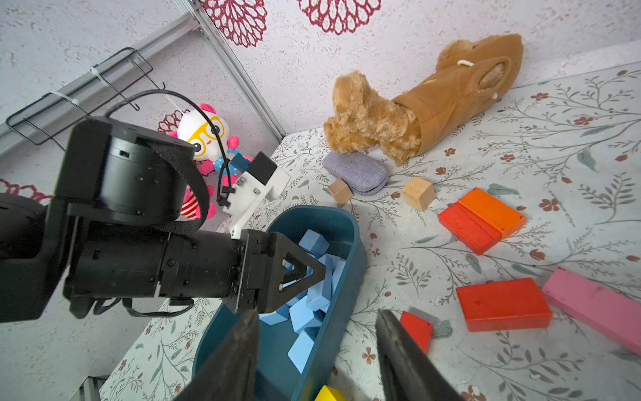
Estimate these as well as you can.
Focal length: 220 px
<question>How far away is the teddy located at x=406, y=123 from the hand's fingertips? Tell me briefly.</question>
<answer>The separation between the fingertips and the teddy located at x=406, y=123 measures 30.1 centimetres.</answer>
<question>Tell the distance of the fingers tips to the blue block located at x=305, y=319. Tell me briefly.</question>
<answer>Measured at the fingertips, my distance to the blue block located at x=305, y=319 is 19.4 centimetres.</answer>
